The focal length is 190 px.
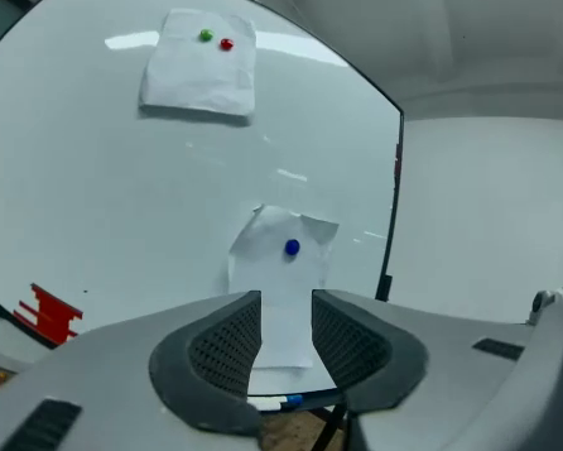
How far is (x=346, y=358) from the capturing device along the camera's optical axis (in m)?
0.083

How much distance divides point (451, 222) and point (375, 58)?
1809mm

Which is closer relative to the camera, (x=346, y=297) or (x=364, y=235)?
(x=346, y=297)

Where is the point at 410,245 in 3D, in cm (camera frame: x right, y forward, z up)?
(83.3, 109.8, -15.2)

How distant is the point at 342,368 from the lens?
0.086 meters

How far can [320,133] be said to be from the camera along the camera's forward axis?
0.383 meters

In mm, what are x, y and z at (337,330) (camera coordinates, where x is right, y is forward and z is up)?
(28, 91, -54)

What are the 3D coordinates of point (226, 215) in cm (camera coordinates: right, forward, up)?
(-8.9, 30.1, 1.5)

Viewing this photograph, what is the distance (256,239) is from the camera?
0.320 m

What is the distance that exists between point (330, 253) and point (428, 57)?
2295mm

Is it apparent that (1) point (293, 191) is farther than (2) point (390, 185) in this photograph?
No

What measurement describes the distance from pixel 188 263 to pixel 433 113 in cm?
209.5

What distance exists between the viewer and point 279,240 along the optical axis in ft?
1.107

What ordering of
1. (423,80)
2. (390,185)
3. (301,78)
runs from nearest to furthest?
1. (301,78)
2. (390,185)
3. (423,80)

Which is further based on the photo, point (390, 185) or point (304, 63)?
point (390, 185)

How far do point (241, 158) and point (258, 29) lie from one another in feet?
1.167

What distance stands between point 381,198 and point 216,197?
40.6 centimetres

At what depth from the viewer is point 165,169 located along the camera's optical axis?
10.30 inches

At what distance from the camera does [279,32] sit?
34.3 centimetres

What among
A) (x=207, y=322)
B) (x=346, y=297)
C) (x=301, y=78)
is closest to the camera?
(x=207, y=322)

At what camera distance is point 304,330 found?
1.164 ft

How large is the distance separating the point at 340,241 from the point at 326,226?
5.1 cm

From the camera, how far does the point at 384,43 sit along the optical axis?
122.0 centimetres
